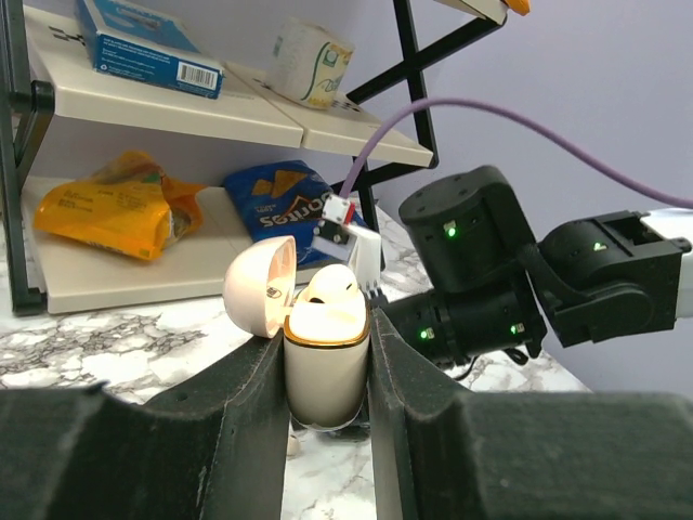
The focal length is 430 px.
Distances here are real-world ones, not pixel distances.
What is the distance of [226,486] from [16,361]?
41.9 cm

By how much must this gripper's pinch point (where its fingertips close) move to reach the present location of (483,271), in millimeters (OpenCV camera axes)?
(90, -15, 116)

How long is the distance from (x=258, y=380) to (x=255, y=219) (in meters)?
0.594

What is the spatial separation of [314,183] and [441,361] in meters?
0.480

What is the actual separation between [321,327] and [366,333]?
0.038 feet

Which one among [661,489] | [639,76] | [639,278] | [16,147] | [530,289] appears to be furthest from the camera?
[639,76]

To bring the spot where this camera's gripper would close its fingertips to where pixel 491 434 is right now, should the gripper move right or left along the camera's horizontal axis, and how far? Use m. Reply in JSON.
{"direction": "right", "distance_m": 0.017}

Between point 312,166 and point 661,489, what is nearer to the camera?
point 661,489

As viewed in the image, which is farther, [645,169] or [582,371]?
[582,371]

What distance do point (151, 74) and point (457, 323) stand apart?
0.358m

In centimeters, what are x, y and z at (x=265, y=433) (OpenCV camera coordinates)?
(-1.8, 3.6, 8.9)

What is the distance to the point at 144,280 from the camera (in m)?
0.478

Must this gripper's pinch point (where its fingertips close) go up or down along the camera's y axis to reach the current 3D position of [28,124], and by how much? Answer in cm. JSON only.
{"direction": "up", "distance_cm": 13.4}

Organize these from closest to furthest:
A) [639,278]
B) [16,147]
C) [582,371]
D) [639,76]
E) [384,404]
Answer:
[384,404] < [639,278] < [16,147] < [639,76] < [582,371]

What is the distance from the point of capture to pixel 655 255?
241 millimetres

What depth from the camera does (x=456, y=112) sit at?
0.903 m

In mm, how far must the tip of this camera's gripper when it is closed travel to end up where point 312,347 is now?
49

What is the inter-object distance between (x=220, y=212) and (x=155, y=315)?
23.4 centimetres

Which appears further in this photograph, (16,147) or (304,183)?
(304,183)

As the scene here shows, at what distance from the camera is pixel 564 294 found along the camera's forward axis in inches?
9.95

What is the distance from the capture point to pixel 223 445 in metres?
0.060

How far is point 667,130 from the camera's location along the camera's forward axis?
64.3cm

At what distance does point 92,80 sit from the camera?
349 mm

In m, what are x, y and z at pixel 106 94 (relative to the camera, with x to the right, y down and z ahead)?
(-0.193, -0.136, 0.334)

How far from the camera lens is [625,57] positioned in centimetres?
67.4

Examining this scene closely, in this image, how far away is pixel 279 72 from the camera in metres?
0.571

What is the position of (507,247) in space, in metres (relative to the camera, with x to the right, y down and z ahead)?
(0.097, -0.011, 0.261)
